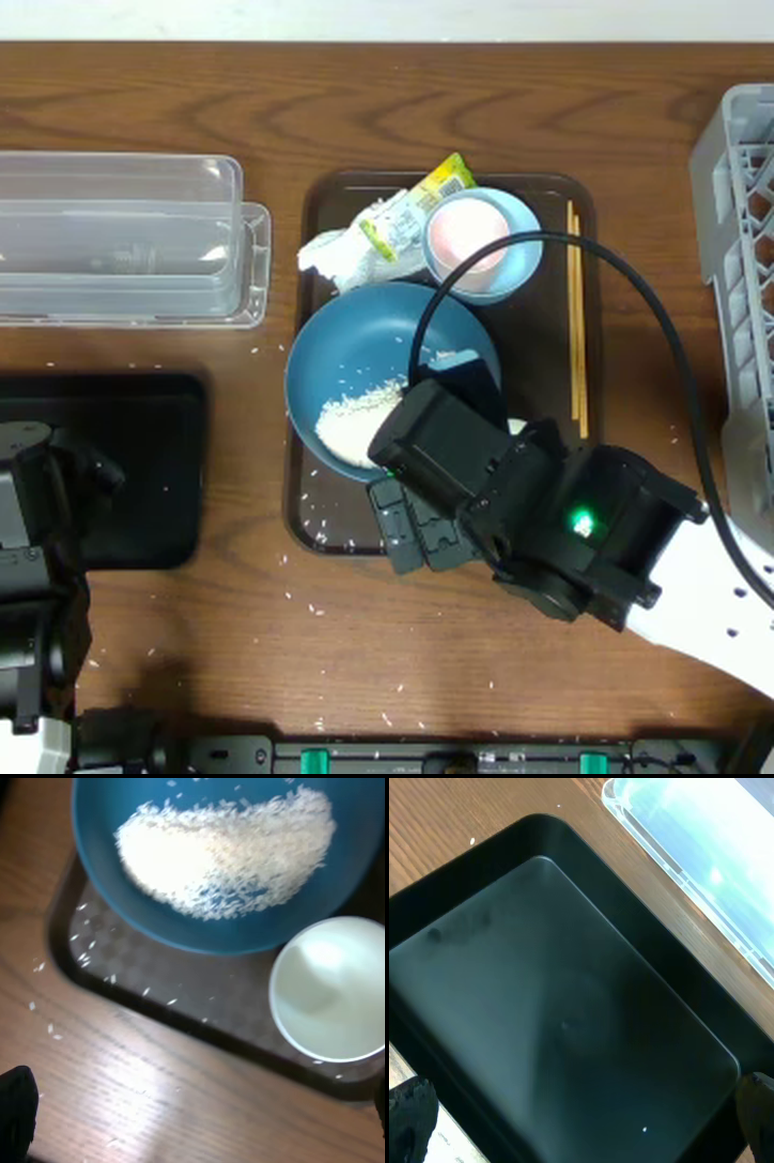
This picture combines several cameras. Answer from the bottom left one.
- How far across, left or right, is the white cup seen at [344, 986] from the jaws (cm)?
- 10.5 centimeters to the right
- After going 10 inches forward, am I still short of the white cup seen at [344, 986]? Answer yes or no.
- no
